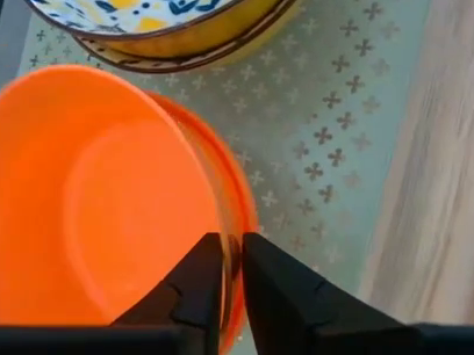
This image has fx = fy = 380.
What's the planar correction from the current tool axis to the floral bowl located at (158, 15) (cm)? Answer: You'd move 3.0 cm left and 7.1 cm up.
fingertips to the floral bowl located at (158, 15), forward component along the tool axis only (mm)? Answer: Still 102 mm.
